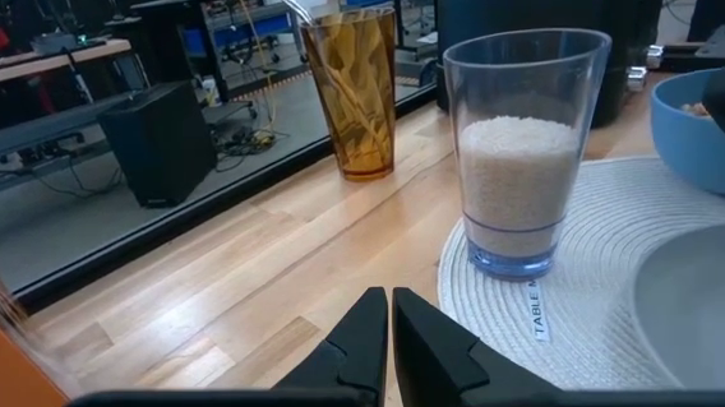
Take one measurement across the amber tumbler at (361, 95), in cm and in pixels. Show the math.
Physical size ≈ 7.4 cm
Opposite edges: (319, 95), (393, 95)
Apparent size = 393 - 319 = 74 px
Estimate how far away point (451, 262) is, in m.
0.310
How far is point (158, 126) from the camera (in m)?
2.215
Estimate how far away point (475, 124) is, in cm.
23.2
